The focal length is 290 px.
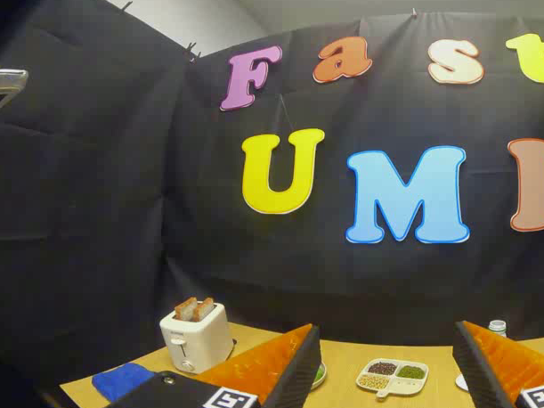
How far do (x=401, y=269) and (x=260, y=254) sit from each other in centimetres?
46.8

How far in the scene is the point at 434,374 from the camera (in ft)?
1.616

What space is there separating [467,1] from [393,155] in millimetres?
1658

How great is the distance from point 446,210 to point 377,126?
363 mm

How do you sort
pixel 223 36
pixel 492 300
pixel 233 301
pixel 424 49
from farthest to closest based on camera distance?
pixel 223 36 > pixel 233 301 > pixel 424 49 > pixel 492 300

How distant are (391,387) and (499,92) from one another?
0.990 metres

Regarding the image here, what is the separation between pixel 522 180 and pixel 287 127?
777mm

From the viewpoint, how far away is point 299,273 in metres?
0.908

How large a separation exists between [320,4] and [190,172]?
1.795m

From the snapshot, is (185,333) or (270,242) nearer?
(185,333)

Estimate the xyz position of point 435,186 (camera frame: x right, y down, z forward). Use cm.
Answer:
(44.7, -5.9, 71.4)

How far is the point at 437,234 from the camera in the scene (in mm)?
700

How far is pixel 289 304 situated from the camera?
0.921m

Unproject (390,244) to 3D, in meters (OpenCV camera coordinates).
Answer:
(0.330, 0.133, 0.768)

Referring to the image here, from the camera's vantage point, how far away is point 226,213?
1.073m

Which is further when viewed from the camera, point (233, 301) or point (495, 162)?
point (233, 301)

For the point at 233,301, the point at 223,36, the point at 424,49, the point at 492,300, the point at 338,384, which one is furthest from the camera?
the point at 223,36

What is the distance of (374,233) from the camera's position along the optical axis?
2.604 ft

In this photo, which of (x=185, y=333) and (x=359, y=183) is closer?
(x=185, y=333)

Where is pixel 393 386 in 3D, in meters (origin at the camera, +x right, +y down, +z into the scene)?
(0.215, 0.453, 0.473)

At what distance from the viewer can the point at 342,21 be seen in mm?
940

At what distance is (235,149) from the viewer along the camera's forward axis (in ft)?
3.550

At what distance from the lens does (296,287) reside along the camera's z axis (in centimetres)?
91.1
